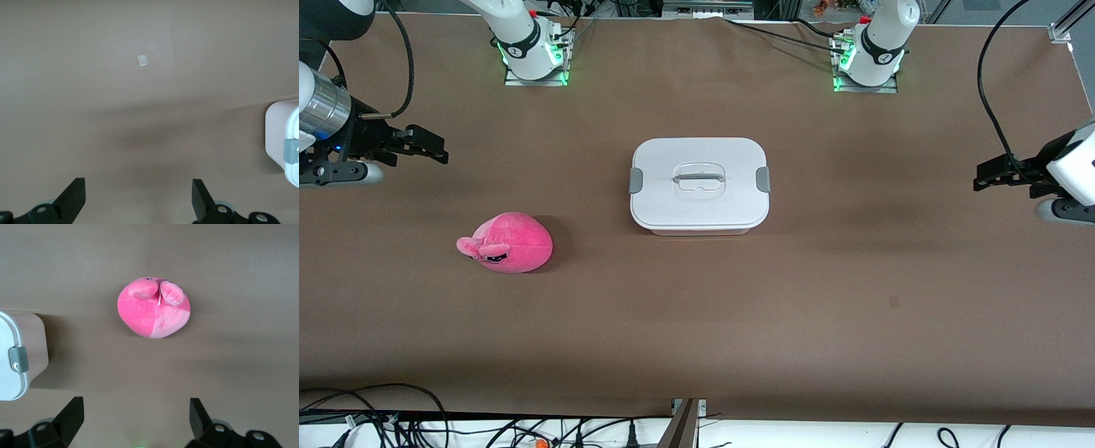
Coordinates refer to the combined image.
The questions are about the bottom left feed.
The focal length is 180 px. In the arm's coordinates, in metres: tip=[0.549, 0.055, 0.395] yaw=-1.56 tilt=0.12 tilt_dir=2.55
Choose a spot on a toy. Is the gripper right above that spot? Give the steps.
Toy: at (154, 310)
Spot straight below the gripper: (152, 336)
Offset right in the image ≈ 0.006 m
Offset up in the image ≈ 0.065 m
Image right, in the arm's axes = (cos(yaw), sin(yaw)) = (cos(-1.56), sin(-1.56)) = (0.011, -1.000)
Image up, in the arm's axes = (-sin(yaw), cos(yaw)) = (1.000, 0.011)
Move = offset right × image right + offset up × image up = 0.006 × (0.011, -1.000) + 0.065 × (1.000, 0.011) = (0.065, -0.005) m
Goal = tip + move = (0.549, 0.055) + (0.065, -0.005) = (0.614, 0.050) m
Length of the move = √(0.065² + (-0.005)²) = 0.065 m
Lined up (within 0.02 m)? 0.065 ≥ 0.02, so no
